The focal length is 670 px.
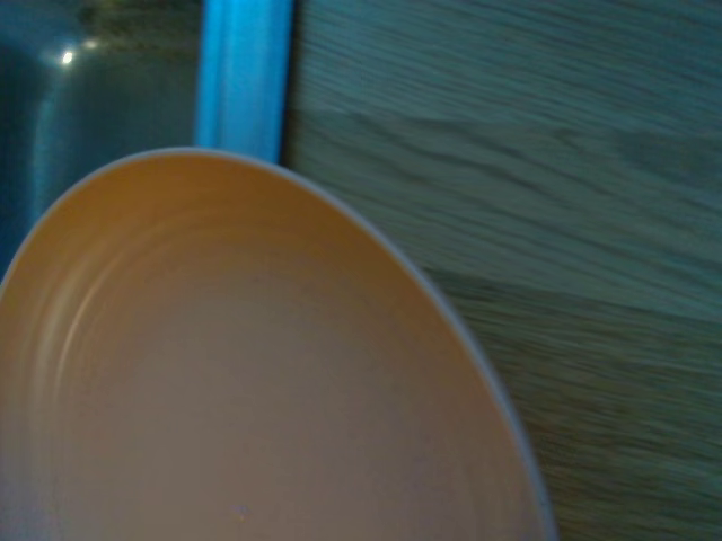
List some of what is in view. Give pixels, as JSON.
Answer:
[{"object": "plate", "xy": [238, 383]}]

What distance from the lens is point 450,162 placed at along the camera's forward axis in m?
0.189

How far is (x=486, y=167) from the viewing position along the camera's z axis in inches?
7.25

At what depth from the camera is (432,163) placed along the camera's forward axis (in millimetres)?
191
